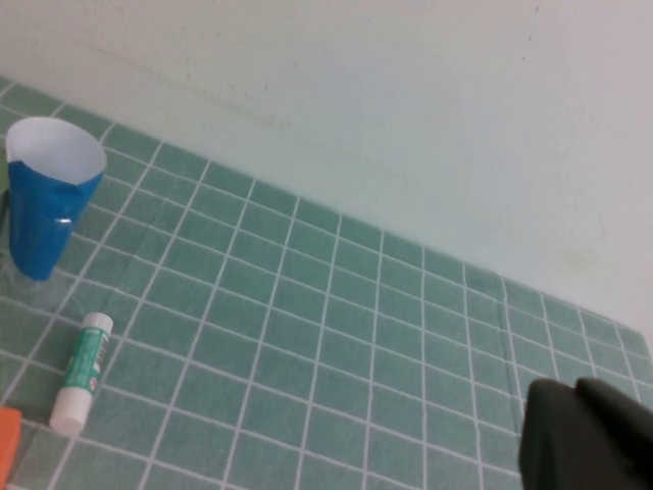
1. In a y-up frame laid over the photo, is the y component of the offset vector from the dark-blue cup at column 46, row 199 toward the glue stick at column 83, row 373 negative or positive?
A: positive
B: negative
B
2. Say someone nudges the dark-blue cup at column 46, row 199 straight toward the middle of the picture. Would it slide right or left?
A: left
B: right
B
